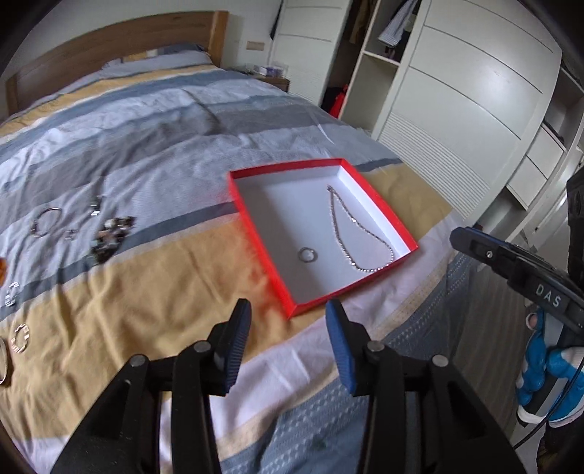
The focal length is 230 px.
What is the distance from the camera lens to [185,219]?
0.27m

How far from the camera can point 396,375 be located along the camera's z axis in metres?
0.06

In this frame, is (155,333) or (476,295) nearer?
(155,333)

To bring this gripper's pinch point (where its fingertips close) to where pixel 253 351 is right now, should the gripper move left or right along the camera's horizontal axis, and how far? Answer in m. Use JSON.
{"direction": "left", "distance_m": 0.033}

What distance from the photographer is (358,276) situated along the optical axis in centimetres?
27.9

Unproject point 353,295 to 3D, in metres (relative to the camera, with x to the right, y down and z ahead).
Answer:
(0.075, 0.057, 0.248)

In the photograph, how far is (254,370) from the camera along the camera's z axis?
0.577 feet

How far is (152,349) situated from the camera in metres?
0.17

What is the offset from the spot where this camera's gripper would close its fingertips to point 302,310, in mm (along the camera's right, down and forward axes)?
(14, 32, 92)

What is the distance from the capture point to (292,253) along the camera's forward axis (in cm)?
27.8

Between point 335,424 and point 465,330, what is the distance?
0.852 feet

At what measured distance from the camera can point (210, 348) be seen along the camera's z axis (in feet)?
0.24

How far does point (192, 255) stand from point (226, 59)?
6.461 feet

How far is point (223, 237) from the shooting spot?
26.8cm

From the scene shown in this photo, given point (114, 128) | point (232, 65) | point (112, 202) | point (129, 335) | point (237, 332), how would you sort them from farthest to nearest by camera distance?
point (232, 65) > point (114, 128) > point (112, 202) > point (129, 335) > point (237, 332)

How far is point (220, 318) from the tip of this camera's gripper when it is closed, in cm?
10.8

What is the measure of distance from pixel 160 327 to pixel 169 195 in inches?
7.56

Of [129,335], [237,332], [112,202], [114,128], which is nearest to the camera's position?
[237,332]

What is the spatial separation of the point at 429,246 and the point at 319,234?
0.641 feet

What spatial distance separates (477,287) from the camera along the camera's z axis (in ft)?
1.03

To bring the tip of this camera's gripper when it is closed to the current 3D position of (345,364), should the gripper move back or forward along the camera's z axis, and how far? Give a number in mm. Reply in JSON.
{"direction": "back", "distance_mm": 57}

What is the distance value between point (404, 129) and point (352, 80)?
53.5 cm

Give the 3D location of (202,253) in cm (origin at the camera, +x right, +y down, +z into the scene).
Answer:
(-10.1, 0.9, 24.8)

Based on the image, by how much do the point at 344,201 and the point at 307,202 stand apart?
6.8 cm

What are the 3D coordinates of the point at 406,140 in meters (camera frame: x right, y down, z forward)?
(0.645, -0.582, 1.021)

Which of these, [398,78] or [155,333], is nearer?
[155,333]

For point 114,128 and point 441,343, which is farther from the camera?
point 114,128
